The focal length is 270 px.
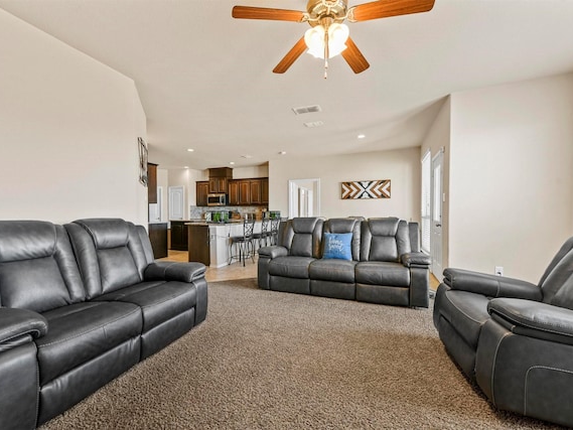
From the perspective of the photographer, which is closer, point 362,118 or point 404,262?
point 404,262

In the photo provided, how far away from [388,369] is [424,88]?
336 cm

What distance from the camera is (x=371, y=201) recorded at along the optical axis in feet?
23.7

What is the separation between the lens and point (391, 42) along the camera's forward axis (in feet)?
8.38

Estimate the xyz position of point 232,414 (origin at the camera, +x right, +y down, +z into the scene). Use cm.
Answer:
(-30, 109, 144)

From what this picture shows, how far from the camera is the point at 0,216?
2051 millimetres

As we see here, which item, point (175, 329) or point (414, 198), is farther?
point (414, 198)

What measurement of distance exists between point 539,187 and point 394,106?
2119 mm

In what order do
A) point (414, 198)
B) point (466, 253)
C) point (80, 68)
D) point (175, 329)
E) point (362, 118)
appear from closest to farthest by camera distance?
point (175, 329) < point (80, 68) < point (466, 253) < point (362, 118) < point (414, 198)

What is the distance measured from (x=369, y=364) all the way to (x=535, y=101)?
149 inches

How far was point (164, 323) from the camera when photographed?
2098 mm

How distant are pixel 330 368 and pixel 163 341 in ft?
4.32

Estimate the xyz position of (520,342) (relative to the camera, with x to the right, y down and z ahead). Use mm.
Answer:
(1151, 633, 1350)

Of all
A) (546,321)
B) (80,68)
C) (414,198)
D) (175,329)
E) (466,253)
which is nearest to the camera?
(546,321)

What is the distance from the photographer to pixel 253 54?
270cm

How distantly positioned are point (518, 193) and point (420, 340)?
8.18 ft

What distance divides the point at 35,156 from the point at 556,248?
5.74 meters

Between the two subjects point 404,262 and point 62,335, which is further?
point 404,262

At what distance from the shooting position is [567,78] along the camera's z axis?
10.8 feet

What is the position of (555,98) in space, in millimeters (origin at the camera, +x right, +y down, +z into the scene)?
(3258, -1417, 3335)

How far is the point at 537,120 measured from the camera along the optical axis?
134 inches

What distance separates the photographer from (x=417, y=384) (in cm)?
174

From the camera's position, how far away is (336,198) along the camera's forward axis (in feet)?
24.7
